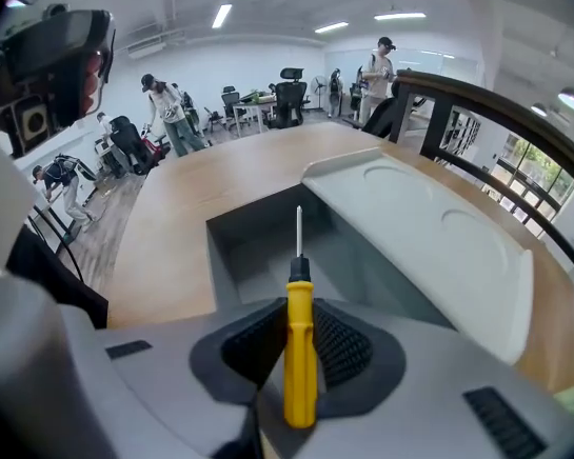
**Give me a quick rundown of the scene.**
A gripper is holding a yellow-handled screwdriver over an open grey box on a wooden table, with a white lid-like panel beside the box. Behind it is a bright, white-walled room with office chairs, a desk and several people wearing caps.

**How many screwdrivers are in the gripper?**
One

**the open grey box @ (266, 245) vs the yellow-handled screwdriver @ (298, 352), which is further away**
the open grey box

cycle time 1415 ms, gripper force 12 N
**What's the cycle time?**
1415 ms

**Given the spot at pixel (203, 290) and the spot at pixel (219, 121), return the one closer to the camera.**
the spot at pixel (203, 290)

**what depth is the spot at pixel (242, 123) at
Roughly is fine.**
398 centimetres

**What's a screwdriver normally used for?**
It's used to tighten or loosen screws.

